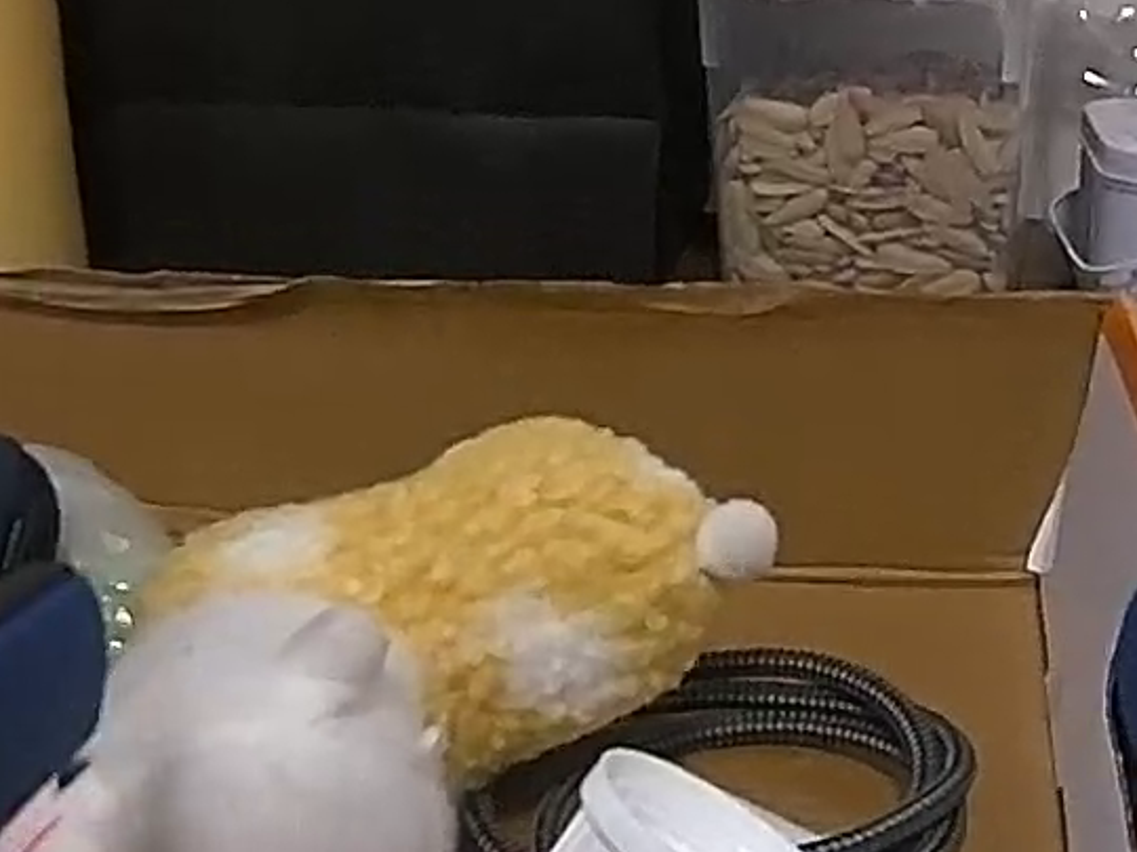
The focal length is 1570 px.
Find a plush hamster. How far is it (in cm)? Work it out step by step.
Position in the image: (550, 577)
Opposite edges: (419, 471), (519, 761)
Size in the image = √((519 - 419)² + (761 - 471)²) = 307 px
Actual size ≈ 5.0 cm
Depth = focal length · actual size / size in the image = 1570 · 5.0 / 307 = 25.6 cm
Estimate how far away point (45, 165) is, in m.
0.479
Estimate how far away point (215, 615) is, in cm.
21.3
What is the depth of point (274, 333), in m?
0.350
